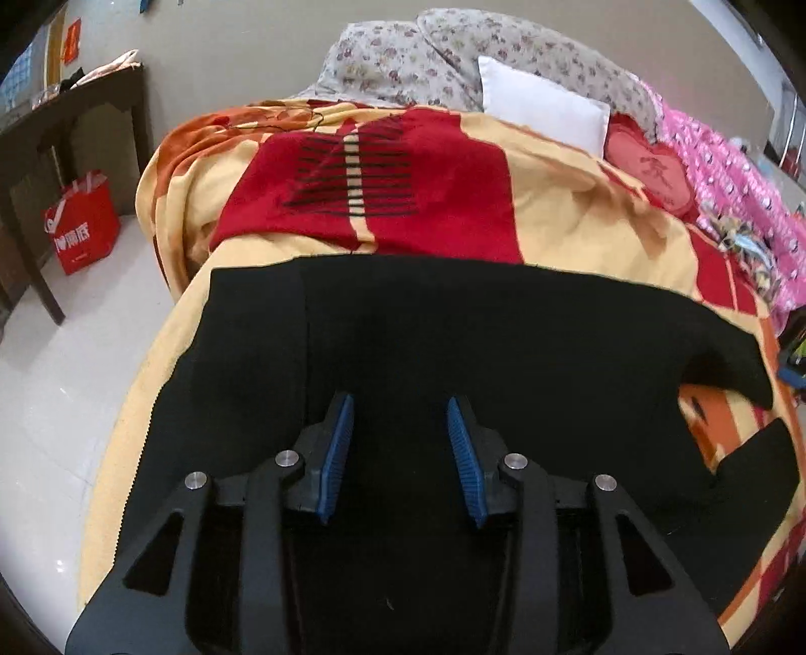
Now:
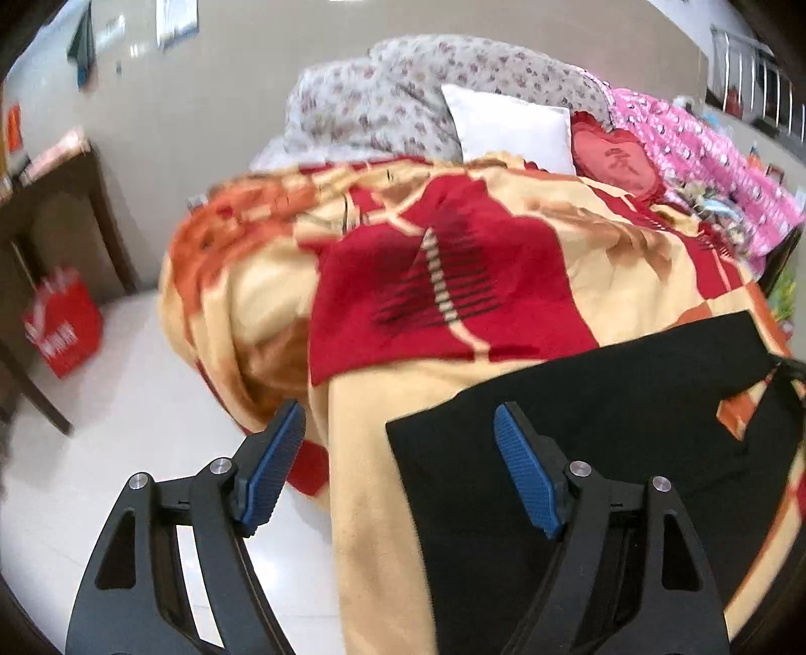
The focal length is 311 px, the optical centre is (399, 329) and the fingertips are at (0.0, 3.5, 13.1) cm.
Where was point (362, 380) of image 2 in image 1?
[240, 243]
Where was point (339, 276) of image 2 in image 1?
[262, 161]
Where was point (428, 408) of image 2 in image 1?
[259, 266]
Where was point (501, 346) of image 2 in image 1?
[392, 242]
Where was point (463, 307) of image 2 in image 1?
[373, 206]
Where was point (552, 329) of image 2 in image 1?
[475, 249]
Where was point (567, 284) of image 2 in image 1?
[511, 213]
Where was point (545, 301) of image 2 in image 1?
[476, 221]
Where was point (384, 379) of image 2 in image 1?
[253, 242]
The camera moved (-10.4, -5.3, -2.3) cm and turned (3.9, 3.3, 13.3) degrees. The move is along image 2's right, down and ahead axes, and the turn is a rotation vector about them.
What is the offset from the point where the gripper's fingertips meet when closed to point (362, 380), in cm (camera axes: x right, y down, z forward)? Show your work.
In image 1: (240, 243)
Lens distortion: too large to triangulate
Depth by eye ~ 20.6 cm
Right of the camera = (x - centre x) * depth / focal length = (362 - 399) * 20.6 / 311 = -2.5 cm
Down from the camera = (y - centre y) * depth / focal length = (380 - 329) * 20.6 / 311 = 3.4 cm
Offset = (right, down, depth) - fingertips = (-2.5, 3.4, 20.6) - (0.0, 3.5, 13.1) = (-2.5, -0.1, 7.5) cm
Is that point where the fingertips would close? no
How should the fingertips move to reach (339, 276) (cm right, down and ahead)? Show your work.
In image 1: (262, 161)
Lens distortion: too large to triangulate
Depth by eye ~ 23.4 cm
Right of the camera = (x - centre x) * depth / focal length = (339 - 399) * 23.4 / 311 = -4.5 cm
Down from the camera = (y - centre y) * depth / focal length = (276 - 329) * 23.4 / 311 = -4.0 cm
Offset = (right, down, depth) - fingertips = (-4.5, -4.0, 23.4) - (0.0, 3.5, 13.1) = (-4.5, -7.5, 10.3) cm
Is that point where the fingertips would close? no
